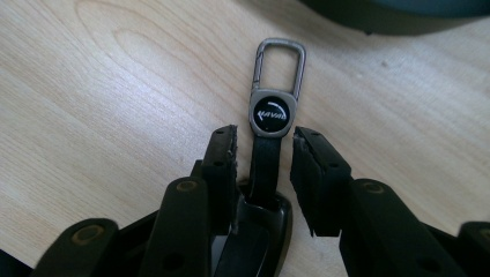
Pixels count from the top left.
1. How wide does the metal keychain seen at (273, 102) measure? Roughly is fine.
~0.02 m
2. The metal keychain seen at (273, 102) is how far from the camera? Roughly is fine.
~0.09 m
